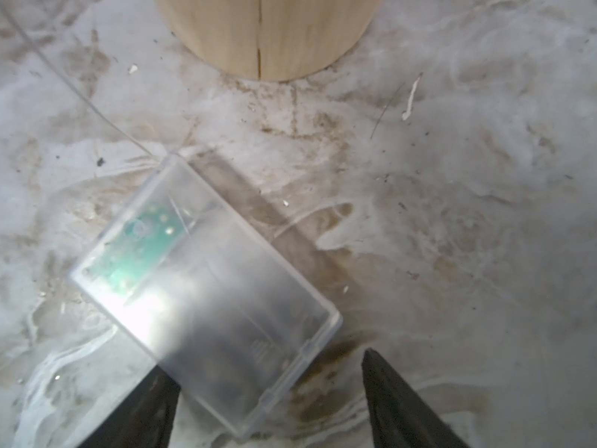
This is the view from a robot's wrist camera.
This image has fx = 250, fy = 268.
Question: What's the z-distance of point <387, 287> from the camera?
A. 19.9 cm B. 10.6 cm
Answer: B

Question: For this image, determine the depth of point <304, 257>.
A. 5.6 cm B. 10.1 cm
Answer: B

Question: Let me know how far beyond point <114, 334> point <459, 296> sits along the viewing direction.
A. 3.5 cm B. 5.9 cm C. 2.1 cm
Answer: C

Question: Estimate the camera's range to point <77, 260>.
A. 4.1 cm B. 8.8 cm
Answer: B

